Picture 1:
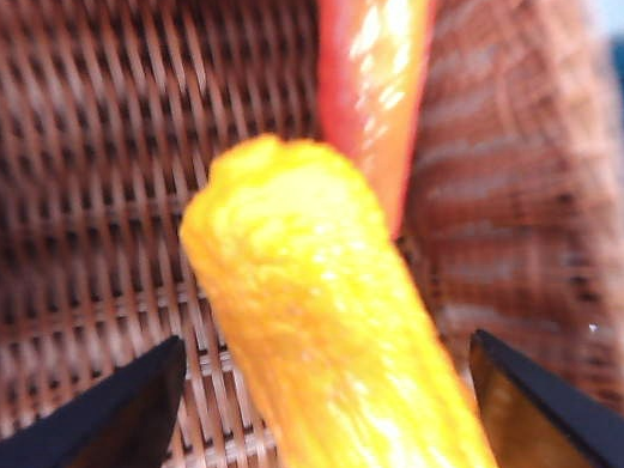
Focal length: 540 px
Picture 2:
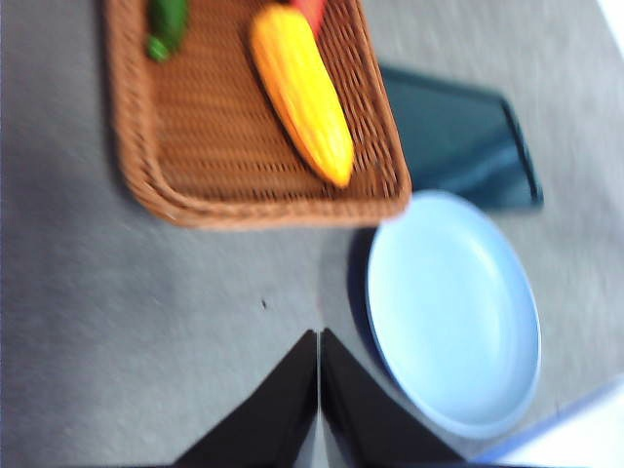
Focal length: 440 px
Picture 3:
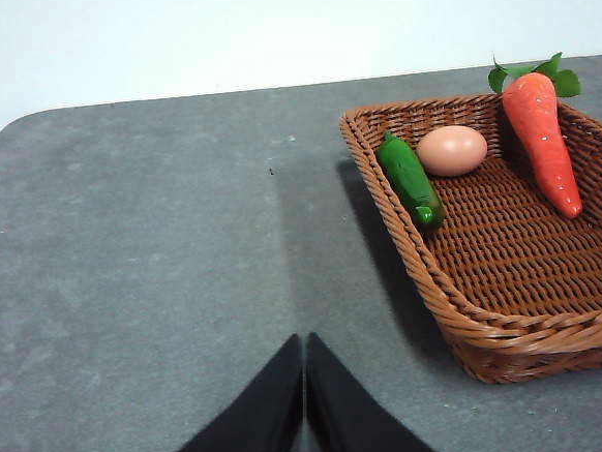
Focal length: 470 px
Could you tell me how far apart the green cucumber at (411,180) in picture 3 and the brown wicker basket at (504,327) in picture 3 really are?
~17.9cm
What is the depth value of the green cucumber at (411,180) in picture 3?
~35.9cm
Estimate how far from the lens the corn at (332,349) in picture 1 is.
~11.3cm
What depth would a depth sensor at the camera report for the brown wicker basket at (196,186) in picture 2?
~29.5cm
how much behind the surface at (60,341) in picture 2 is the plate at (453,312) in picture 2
~16.3cm
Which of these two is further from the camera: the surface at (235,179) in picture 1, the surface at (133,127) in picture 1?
the surface at (133,127) in picture 1
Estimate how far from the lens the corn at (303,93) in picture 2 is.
~32.0cm
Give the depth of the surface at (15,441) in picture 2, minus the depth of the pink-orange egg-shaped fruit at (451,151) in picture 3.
-18.3cm
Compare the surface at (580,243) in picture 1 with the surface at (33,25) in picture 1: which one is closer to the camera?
the surface at (580,243) in picture 1
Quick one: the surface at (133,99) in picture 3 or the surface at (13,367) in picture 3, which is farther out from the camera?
the surface at (133,99) in picture 3
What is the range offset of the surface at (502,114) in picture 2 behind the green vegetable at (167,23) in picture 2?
~27.3cm
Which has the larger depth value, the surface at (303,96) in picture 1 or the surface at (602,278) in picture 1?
the surface at (303,96) in picture 1
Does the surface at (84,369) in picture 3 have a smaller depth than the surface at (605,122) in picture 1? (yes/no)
no
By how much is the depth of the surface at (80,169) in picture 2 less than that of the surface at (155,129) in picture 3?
33.1cm
